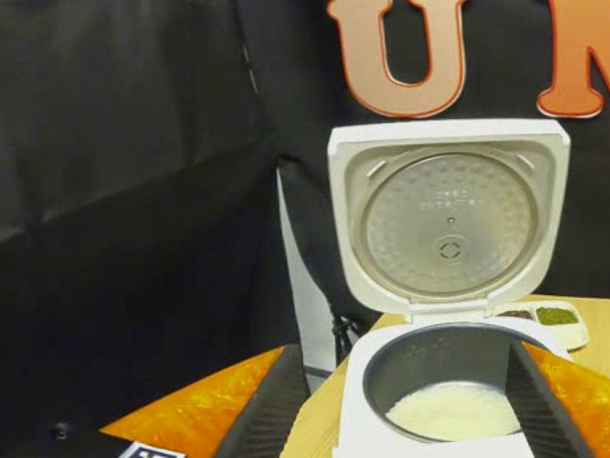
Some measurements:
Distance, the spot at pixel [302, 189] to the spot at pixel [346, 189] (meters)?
Around 0.675 meters.
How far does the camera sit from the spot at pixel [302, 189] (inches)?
43.3 inches, roughly.
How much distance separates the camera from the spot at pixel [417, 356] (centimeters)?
Depth: 49.0 centimeters.
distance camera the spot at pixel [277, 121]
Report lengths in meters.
The depth is 1.037 meters.
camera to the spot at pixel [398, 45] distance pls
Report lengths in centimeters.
Close to 77.3 centimeters.
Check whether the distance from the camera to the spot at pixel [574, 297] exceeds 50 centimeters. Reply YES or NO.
YES
